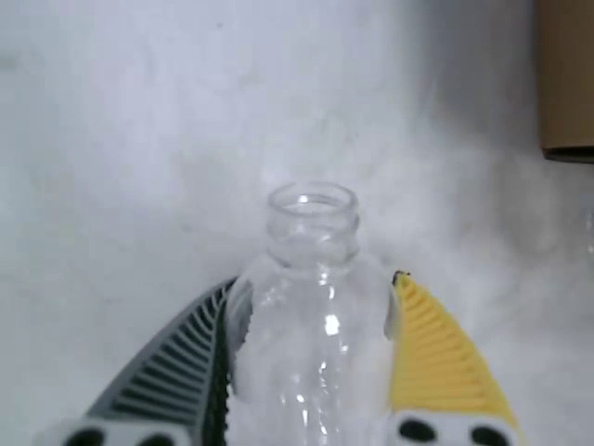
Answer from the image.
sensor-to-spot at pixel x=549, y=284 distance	13.8 centimeters.
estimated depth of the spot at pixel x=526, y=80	13.0 centimeters.
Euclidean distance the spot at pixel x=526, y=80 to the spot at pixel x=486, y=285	6.6 centimeters.
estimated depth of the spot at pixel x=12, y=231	14.8 centimeters.
